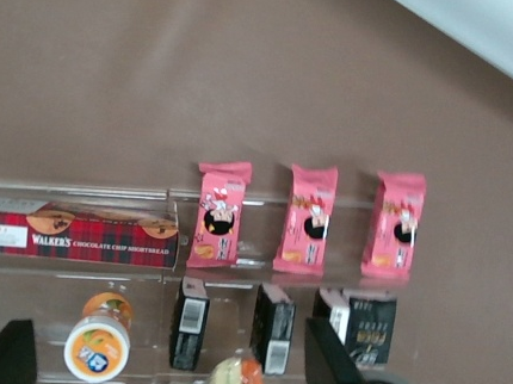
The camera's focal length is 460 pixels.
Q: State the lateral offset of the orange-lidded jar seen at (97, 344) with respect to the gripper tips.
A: 8.3 centimetres left
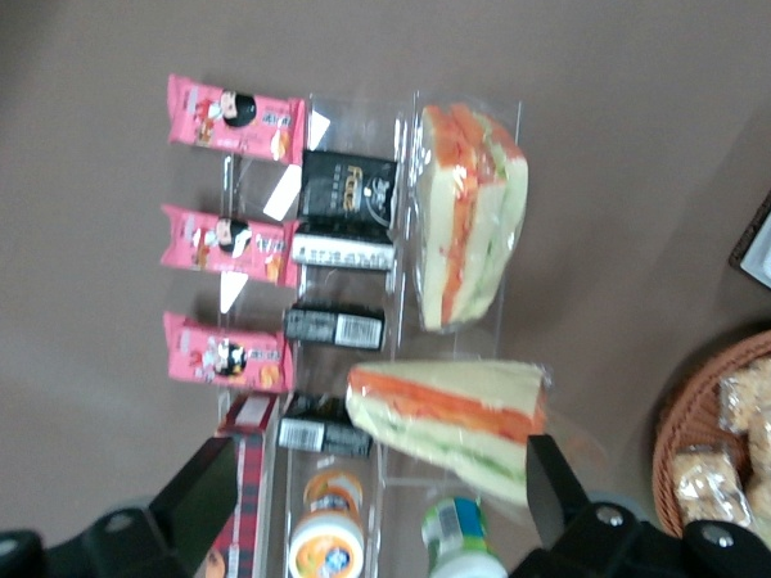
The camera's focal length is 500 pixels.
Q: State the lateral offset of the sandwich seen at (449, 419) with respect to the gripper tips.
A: 2.9 centimetres right
